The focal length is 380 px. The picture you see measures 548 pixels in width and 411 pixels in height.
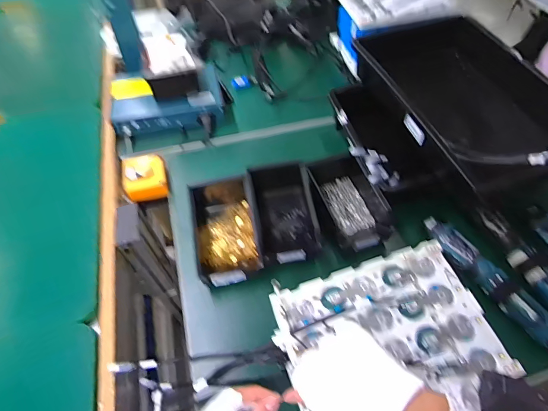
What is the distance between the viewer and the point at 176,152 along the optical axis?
0.81 m

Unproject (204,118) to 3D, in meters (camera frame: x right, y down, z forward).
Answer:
(-0.147, -0.186, 0.816)

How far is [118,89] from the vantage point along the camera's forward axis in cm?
82.8

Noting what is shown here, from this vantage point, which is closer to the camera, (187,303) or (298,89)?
(187,303)

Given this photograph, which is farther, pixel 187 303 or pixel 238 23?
pixel 238 23

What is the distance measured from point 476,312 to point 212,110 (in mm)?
627

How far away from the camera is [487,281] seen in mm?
583

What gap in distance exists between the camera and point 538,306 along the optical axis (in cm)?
55.5

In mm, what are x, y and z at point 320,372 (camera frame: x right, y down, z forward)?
(45, 161, 360)

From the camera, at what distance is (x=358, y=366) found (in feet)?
1.14

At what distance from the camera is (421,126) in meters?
0.63

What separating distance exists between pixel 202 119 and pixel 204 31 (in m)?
0.35

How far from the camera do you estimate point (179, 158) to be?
32.03 inches

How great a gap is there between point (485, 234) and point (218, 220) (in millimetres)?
483

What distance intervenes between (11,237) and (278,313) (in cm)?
77.0

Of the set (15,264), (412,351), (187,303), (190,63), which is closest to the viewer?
(412,351)

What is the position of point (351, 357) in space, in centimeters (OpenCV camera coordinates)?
(7.4, 14.5, 35.4)

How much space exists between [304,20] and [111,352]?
88.5cm

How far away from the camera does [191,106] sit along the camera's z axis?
811mm

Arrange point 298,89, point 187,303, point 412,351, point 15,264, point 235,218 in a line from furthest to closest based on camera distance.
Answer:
point 298,89
point 15,264
point 235,218
point 187,303
point 412,351

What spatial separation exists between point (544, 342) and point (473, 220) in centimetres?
22.0

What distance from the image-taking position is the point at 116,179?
2.407 ft
